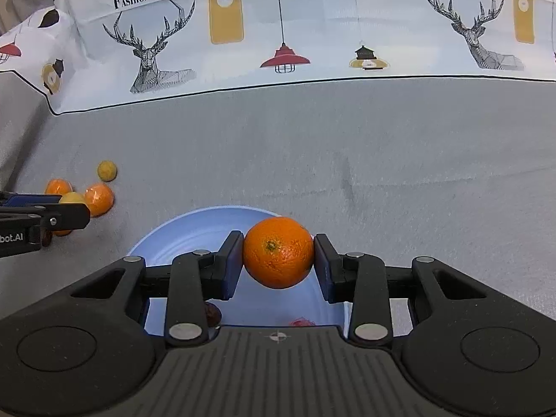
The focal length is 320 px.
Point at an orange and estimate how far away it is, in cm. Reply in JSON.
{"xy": [279, 253], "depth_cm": 12.6}
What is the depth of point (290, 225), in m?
0.137
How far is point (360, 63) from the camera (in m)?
0.489
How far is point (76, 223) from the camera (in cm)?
18.9
